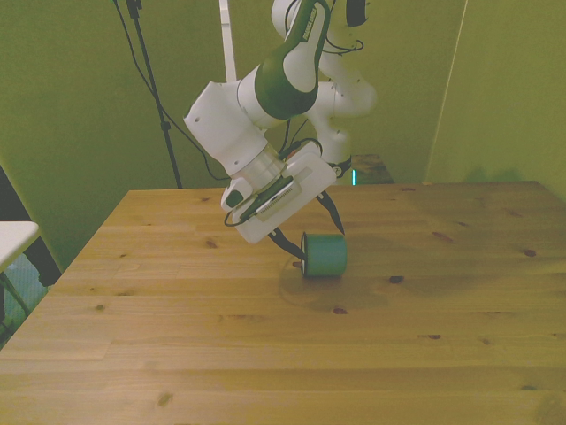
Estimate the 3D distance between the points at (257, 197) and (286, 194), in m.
0.05
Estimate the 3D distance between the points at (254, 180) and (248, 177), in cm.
0.9
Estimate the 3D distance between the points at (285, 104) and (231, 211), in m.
0.20
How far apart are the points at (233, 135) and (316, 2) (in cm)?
27.5
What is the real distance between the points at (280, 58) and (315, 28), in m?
0.12
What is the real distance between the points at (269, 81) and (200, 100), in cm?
10.6
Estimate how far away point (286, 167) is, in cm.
57.9
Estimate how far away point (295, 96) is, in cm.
50.1
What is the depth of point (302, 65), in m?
0.50
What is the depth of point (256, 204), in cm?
60.2
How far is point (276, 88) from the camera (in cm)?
49.4
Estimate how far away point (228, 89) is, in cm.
55.8
